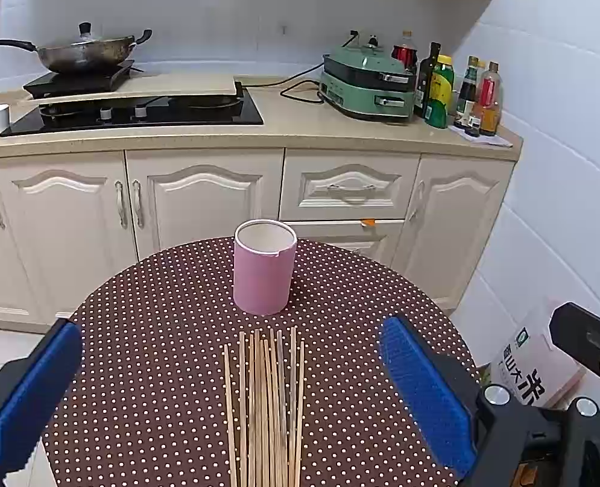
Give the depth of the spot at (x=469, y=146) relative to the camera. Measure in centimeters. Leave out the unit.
103.7
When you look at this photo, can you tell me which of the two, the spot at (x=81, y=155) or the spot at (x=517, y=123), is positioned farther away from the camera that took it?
spot at (x=517, y=123)
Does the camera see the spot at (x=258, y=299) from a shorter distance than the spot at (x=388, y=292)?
yes
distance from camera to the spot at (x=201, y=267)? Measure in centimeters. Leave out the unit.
58.1
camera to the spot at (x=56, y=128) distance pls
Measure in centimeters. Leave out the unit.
81.5
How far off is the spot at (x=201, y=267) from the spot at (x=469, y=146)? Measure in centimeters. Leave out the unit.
88.6
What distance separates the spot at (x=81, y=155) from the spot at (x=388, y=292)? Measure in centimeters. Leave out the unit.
77.9
